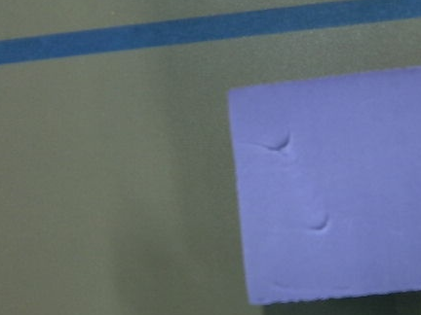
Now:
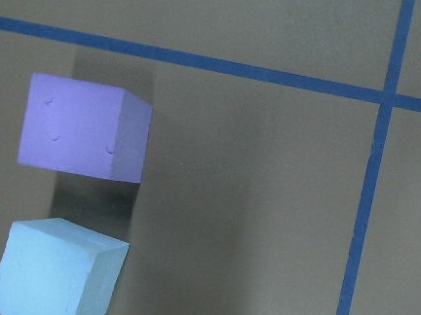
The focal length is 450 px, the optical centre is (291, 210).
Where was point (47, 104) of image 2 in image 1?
[280, 151]
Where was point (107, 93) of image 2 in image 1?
[414, 85]
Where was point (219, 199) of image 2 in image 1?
out of view
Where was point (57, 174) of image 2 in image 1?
hidden
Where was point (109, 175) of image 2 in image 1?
out of view
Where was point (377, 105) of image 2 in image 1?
out of view
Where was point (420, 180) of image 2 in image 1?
out of view
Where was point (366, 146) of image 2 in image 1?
out of view
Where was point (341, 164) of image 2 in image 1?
out of view
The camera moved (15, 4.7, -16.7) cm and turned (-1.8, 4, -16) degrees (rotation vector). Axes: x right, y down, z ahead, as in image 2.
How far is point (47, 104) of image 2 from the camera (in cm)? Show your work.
Match in image 1: (280, 151)
Lens distortion: small
Corrected for the turn = (280, 151) rotated by (1.8, -4, 16) degrees = (268, 131)
Disparity in x = 268 - 47 = 221 px
Pixels from centre = 268 - 291 = -23 px
Depth = (focal length · move right - pixels from centre · move ahead) / disparity = (450 · 15 - (-23) · (-16.7)) / 221 = (6750 - 384.1) / 221 = 6365.9 / 221 = 28.8 cm
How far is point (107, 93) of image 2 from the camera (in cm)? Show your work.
Match in image 1: (414, 85)
Lens distortion: small
Corrected for the turn = (414, 85) rotated by (1.8, -4, 16) degrees = (413, 106)
Disparity in x = 413 - 107 = 306 px
Pixels from centre = 413 - 291 = 122 px
Depth = (focal length · move right - pixels from centre · move ahead) / disparity = (450 · 15 - 122 · (-16.7)) / 306 = (6750 - (-2037.4)) / 306 = 8787.4 / 306 = 28.7 cm
